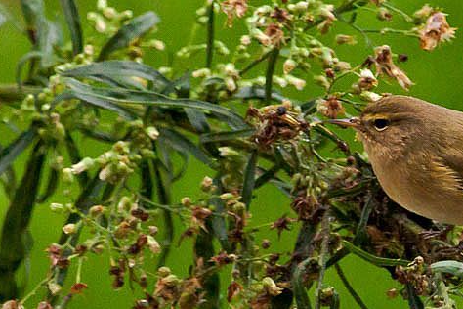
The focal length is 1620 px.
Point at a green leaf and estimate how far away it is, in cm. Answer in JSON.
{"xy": [157, 100], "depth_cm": 55.5}
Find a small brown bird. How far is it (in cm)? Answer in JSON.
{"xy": [451, 160], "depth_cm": 59.3}
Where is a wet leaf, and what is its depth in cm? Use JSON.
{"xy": [17, 229], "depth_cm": 60.4}
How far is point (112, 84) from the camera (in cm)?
57.4
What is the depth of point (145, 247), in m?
0.520
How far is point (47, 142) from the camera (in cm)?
59.8
